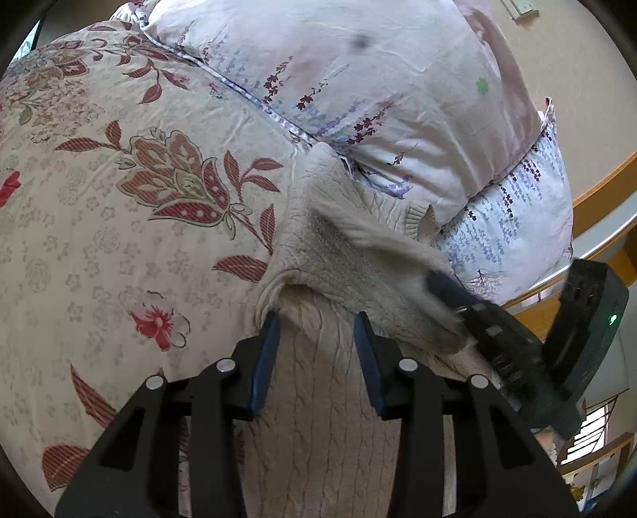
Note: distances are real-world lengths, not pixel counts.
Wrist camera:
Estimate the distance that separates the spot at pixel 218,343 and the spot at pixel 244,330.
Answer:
Approx. 16 millimetres.
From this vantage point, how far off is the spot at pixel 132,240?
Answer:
Approx. 90 millimetres.
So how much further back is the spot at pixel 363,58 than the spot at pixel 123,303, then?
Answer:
Approx. 86 millimetres.
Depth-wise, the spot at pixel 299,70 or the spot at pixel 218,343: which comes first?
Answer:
The spot at pixel 218,343.
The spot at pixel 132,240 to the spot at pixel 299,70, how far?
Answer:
Approx. 197 millimetres.
